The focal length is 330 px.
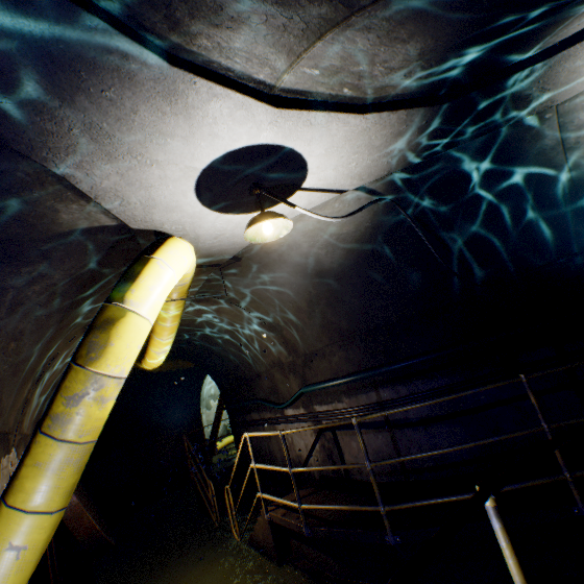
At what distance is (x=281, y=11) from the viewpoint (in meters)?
1.68

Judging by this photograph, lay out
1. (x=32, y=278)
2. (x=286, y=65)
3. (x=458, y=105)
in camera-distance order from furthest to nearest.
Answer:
(x=32, y=278)
(x=458, y=105)
(x=286, y=65)

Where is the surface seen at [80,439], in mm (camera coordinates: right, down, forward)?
(-1538, 1073, 2499)

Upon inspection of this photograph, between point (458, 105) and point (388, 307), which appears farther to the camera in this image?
point (388, 307)

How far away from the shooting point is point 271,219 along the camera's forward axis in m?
2.95

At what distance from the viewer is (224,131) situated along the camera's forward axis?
2495 millimetres

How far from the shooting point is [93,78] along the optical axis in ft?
6.09

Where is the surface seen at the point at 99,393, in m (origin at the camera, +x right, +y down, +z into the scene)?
(-1.44, 0.76, 2.55)

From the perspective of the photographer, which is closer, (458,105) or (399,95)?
(399,95)

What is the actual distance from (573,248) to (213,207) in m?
4.77

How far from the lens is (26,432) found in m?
5.10

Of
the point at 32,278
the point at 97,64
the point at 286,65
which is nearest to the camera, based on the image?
the point at 97,64

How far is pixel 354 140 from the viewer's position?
3014mm

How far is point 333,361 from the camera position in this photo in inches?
228

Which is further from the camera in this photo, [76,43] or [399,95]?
[399,95]

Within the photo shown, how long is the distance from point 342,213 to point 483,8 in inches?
113

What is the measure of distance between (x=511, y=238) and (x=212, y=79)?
14.4ft

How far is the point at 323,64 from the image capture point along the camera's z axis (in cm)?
217

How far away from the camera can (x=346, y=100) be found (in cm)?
265

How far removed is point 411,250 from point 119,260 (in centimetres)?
388

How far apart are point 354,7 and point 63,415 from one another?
3141mm

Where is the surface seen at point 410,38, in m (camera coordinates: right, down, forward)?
(0.70, -1.50, 1.91)

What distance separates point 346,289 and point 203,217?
2.54m
